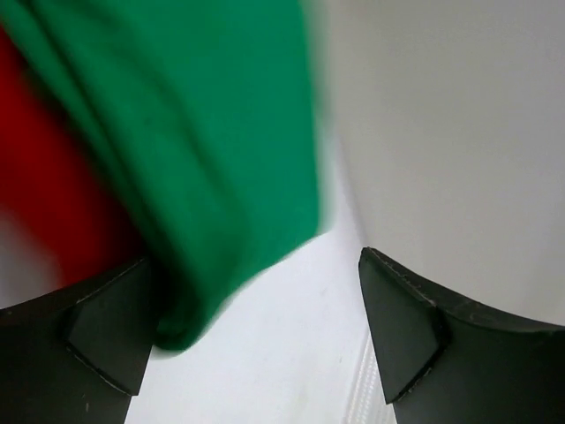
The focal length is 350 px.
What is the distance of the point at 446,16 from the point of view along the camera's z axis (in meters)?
0.366

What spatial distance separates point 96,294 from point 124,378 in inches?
1.29

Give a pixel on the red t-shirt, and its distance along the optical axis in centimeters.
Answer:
(53, 195), 12.2 centimeters

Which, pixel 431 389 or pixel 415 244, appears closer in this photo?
pixel 431 389

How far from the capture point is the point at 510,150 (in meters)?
0.450

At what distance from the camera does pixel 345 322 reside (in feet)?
2.182

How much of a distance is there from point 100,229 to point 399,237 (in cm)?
61.9

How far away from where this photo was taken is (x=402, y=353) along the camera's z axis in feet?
0.327

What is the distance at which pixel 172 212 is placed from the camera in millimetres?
133

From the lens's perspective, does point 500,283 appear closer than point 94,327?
No

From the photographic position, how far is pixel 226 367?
33.9cm

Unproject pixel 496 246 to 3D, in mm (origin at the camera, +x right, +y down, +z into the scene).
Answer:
(380, 53, 591)

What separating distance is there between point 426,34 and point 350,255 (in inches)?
15.12

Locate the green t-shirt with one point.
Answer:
[204, 132]

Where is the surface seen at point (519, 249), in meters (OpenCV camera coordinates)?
(0.411, 0.058, 0.578)

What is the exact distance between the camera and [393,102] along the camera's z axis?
0.459m

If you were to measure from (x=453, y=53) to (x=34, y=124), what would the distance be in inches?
16.60

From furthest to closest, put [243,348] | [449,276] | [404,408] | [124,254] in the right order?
[449,276], [243,348], [124,254], [404,408]

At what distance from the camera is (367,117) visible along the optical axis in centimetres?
49.1
